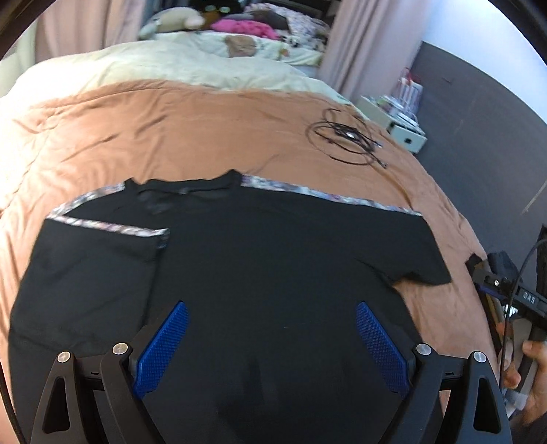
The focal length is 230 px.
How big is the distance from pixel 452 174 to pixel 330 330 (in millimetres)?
1385

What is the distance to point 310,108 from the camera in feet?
2.15

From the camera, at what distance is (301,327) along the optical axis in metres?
0.24

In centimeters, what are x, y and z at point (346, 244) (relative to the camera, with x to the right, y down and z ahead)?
(11.4, 3.4, 33.8)

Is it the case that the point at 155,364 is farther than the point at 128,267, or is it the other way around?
the point at 128,267

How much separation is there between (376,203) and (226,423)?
0.46 meters

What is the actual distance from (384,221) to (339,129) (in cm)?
36.0

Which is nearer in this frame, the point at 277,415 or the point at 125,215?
the point at 277,415

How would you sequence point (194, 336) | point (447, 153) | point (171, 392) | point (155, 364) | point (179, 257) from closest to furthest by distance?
point (155, 364) → point (171, 392) → point (194, 336) → point (179, 257) → point (447, 153)

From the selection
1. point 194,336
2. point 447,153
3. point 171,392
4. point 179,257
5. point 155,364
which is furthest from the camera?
point 447,153

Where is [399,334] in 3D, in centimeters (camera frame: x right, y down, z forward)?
(5.2, 4.5, 7.4)

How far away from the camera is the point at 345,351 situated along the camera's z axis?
0.763 feet

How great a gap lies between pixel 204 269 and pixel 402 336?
23.4 centimetres

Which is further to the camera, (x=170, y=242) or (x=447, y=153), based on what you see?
(x=447, y=153)

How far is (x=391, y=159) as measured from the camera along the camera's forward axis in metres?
0.61

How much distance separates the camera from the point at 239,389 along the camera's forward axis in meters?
0.18

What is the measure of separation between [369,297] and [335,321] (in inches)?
2.63

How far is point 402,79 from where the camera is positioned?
1.12m

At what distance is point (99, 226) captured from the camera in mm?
252

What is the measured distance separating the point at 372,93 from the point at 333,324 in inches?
61.25

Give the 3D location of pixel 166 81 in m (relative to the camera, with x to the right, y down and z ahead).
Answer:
(-0.313, -0.429, 0.527)

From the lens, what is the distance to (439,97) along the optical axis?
3.352 ft

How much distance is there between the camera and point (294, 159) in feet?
1.54
